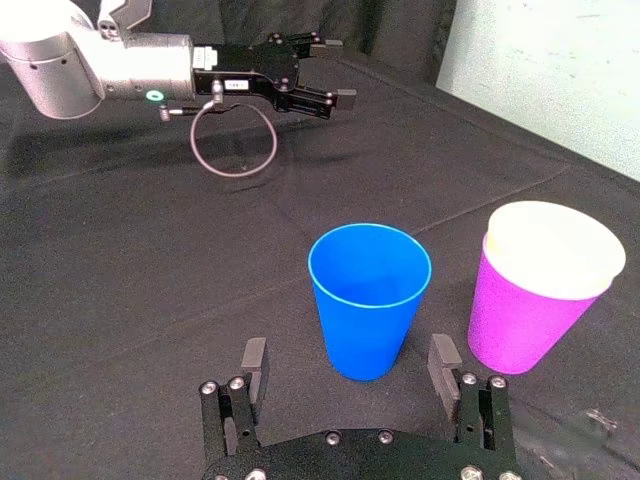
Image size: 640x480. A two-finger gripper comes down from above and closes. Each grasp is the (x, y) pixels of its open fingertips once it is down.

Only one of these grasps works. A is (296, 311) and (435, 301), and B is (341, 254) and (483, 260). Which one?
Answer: A

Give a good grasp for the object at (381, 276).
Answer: [[291, 290], [441, 306]]

